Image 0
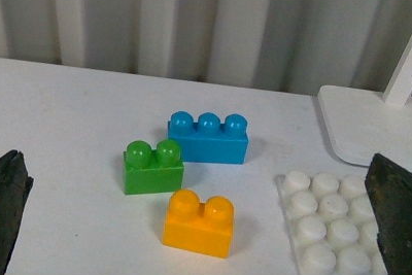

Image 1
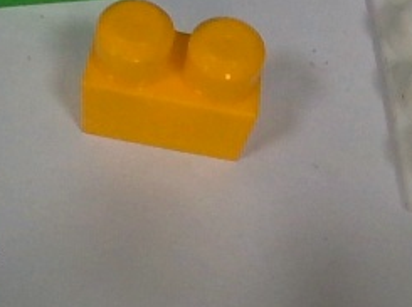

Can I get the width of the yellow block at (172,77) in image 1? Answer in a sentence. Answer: My estimate is 2.4 inches.
